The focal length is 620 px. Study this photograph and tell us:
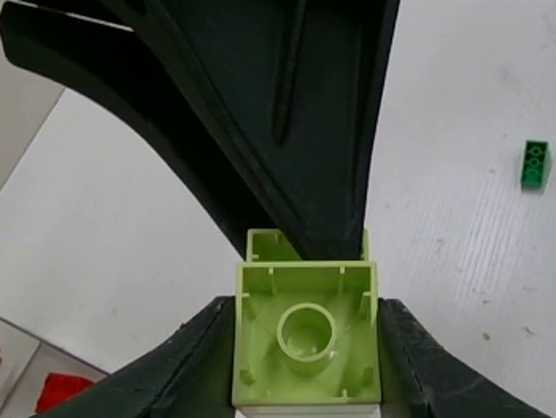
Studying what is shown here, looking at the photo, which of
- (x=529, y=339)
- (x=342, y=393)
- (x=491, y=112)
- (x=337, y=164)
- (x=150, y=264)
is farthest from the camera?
(x=150, y=264)

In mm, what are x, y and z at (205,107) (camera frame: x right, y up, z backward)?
(-17, 24, -151)

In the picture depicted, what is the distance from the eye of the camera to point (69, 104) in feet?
2.19

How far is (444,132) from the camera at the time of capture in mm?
490

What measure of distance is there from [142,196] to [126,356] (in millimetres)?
148

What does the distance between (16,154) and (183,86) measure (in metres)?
0.55

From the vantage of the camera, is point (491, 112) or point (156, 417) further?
point (491, 112)

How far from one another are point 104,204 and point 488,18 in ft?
1.24

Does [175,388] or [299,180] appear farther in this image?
[299,180]

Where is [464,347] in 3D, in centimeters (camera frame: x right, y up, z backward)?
(12.4, -9.2, -40.1)

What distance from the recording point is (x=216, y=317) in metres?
0.13

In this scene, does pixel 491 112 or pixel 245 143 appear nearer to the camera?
pixel 245 143

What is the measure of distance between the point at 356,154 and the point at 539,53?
406 mm

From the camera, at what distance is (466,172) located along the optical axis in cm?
46.5

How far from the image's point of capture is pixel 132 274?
529 mm

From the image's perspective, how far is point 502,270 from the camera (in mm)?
417

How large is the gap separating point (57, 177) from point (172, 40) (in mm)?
507

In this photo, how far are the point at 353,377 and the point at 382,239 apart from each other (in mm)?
334

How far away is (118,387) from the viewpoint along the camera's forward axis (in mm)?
92

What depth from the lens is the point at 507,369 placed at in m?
0.38

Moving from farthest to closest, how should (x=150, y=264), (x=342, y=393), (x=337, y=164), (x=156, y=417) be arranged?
(x=150, y=264), (x=337, y=164), (x=342, y=393), (x=156, y=417)

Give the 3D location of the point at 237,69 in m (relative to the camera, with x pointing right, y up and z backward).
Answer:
(-0.010, 0.034, -0.153)

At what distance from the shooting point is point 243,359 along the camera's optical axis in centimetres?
13.6
